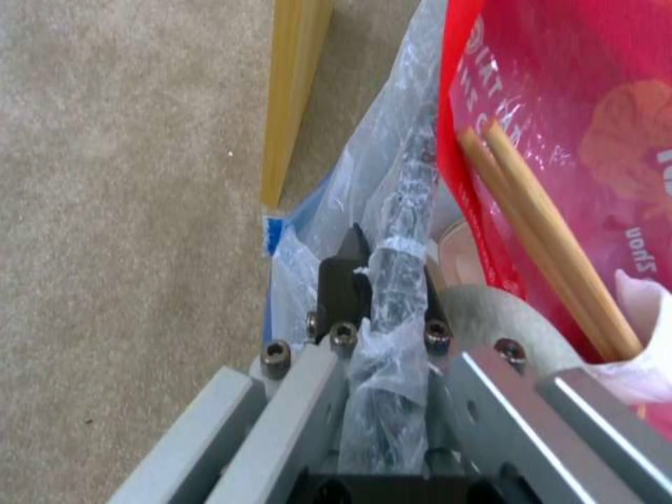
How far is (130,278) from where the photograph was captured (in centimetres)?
39.1

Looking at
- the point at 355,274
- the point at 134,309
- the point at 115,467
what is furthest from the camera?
the point at 134,309

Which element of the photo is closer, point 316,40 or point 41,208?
point 41,208

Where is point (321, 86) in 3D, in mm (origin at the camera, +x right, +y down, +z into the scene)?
(-24, -212, 579)

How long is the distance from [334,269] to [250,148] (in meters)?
0.406

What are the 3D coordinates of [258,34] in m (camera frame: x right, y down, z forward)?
(-0.133, -0.284, 0.590)

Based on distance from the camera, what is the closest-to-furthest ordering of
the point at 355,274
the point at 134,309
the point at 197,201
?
the point at 355,274
the point at 134,309
the point at 197,201

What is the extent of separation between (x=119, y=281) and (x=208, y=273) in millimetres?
97

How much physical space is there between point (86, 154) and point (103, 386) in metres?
0.232

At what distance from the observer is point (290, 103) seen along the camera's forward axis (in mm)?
355

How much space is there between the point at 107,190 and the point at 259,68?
0.877ft

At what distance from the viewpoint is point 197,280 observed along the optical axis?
1.336ft

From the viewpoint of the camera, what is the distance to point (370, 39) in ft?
2.190

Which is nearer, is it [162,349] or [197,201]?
[162,349]

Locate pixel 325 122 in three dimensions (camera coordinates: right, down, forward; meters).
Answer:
(-0.016, -0.158, 0.550)

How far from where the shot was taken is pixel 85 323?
1.194ft

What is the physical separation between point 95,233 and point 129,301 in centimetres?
8.0

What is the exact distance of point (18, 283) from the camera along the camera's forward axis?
1.195 ft

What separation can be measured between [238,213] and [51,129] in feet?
0.827

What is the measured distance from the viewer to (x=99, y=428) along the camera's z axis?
33.4 cm

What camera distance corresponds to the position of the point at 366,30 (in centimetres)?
67.9

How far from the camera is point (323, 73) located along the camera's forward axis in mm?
593
